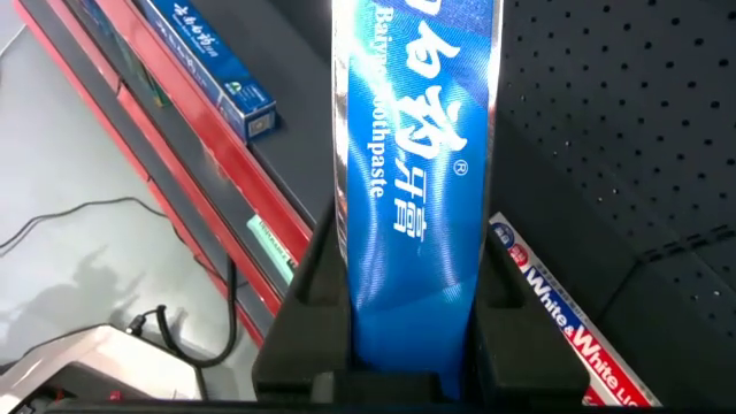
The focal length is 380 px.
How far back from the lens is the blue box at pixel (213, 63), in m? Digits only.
0.359
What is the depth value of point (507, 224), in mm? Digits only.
354
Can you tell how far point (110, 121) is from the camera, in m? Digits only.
1.149
